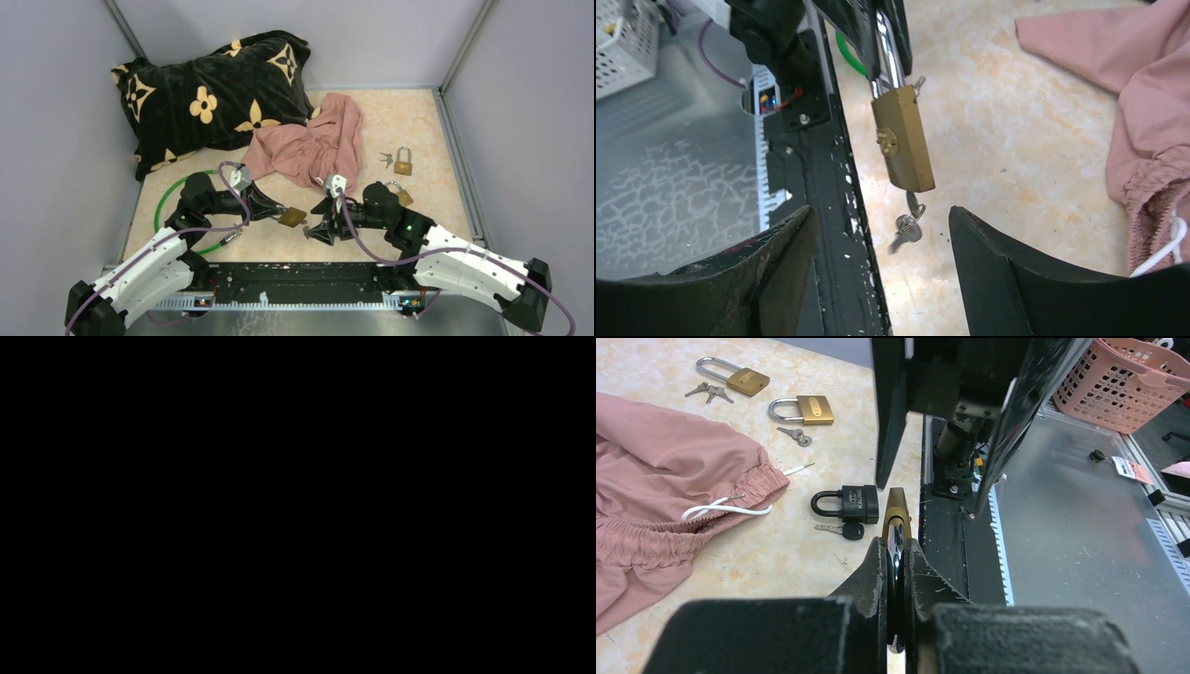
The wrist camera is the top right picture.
How far in the gripper's pointing direction does the padlock at [902, 140] lie beyond the fingertips? The padlock at [902, 140] is 2.4 centimeters ahead.
sideways move needed to align with the padlock at [902, 140]? 0.8 centimeters to the right, roughly.
